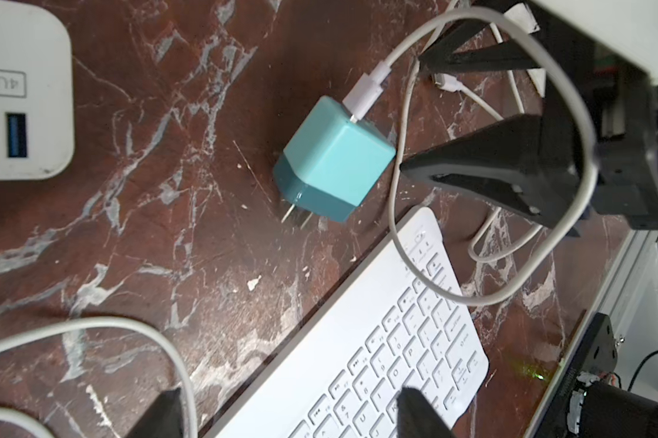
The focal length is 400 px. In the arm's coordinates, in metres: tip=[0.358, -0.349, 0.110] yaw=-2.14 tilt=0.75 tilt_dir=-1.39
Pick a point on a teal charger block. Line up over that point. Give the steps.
Teal charger block: pixel (337, 154)
Spot straight below the gripper: (168, 312)
Offset right in the picture ≈ 0.061 m
Offset up in the picture ≈ 0.064 m
Picture right, in the arm's axes = (cos(yaw), sin(yaw)) = (cos(-2.14), sin(-2.14)) = (-0.539, -0.842)
Picture up, in the arm's axes = (-sin(yaw), cos(yaw)) = (0.842, -0.539)
Move = offset right × picture right + offset up × picture up = 0.061 × (-0.539, -0.842) + 0.064 × (0.842, -0.539) = (0.021, -0.086) m
Target = tip + move = (0.358, -0.349) + (0.021, -0.086) = (0.379, -0.435) m
Distance to move = √(0.021² + (-0.086)²) = 0.089 m
Already lined up (within 0.02 m)? 0.089 ≥ 0.02, so no
